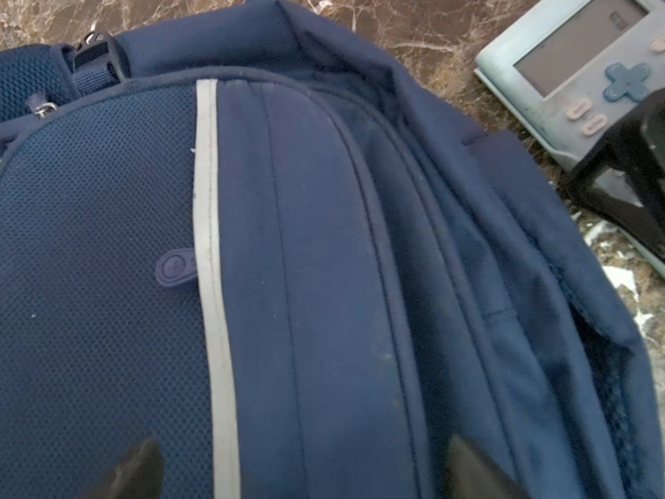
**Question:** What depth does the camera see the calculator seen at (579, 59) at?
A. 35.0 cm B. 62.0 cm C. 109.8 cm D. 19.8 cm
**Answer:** D

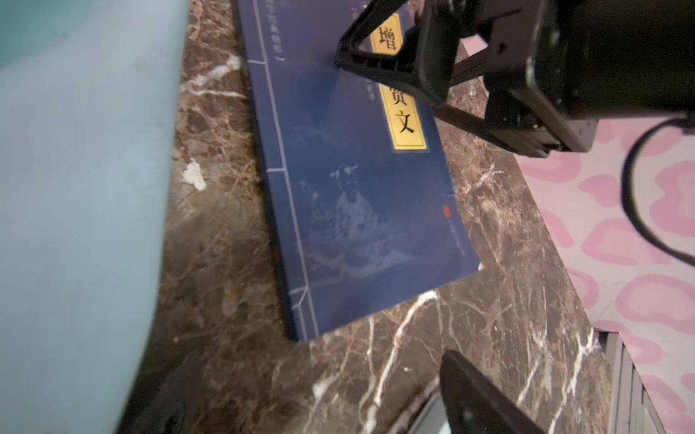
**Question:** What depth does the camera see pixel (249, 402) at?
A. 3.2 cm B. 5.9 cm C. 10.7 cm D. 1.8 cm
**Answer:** C

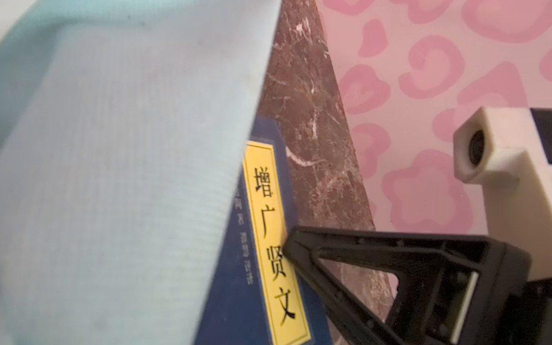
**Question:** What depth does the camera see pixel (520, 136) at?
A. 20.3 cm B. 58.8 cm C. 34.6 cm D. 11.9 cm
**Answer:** A

